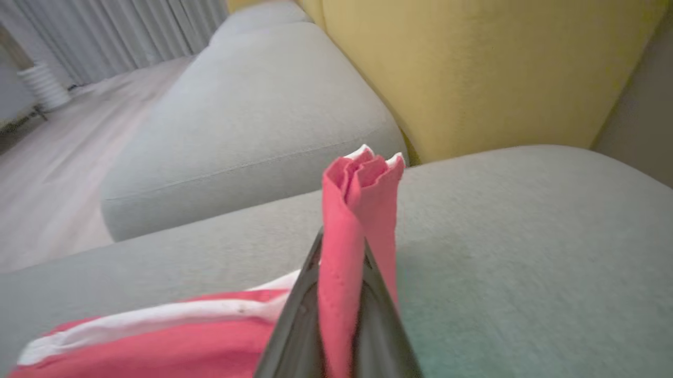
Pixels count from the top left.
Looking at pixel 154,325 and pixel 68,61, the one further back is pixel 68,61.
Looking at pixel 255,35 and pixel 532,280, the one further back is pixel 255,35.
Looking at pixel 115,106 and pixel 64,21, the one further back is pixel 64,21.
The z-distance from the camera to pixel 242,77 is 61.9 centimetres.
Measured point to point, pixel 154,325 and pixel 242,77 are 62.4 centimetres apart.
